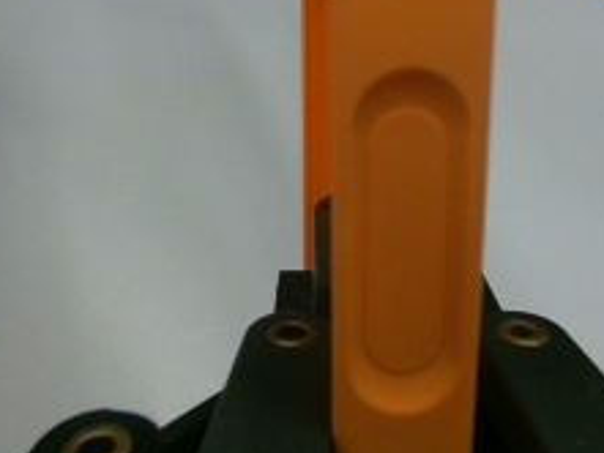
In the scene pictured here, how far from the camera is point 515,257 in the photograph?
0.25 meters

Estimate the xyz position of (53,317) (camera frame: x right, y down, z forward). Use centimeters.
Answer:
(-8.6, 3.2, 21.0)

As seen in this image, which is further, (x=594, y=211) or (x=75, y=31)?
(x=75, y=31)

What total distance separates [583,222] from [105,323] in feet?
0.70

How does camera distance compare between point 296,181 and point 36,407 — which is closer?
point 36,407

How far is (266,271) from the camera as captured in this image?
9.21 inches

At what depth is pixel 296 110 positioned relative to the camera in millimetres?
303

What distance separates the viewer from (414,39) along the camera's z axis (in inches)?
1.78

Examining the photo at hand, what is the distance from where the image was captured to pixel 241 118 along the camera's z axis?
29.3 cm

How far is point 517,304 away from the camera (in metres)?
0.24

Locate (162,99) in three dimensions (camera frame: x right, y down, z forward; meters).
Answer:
(-0.069, -0.063, 0.296)

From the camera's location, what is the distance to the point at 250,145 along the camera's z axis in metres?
0.28

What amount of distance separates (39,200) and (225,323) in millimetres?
95

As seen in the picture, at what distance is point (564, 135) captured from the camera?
1.041 ft

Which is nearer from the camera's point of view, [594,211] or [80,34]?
[594,211]

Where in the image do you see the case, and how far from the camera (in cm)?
(411,216), 5.0 cm

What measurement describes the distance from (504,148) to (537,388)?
10.22 inches

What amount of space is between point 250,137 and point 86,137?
0.243ft
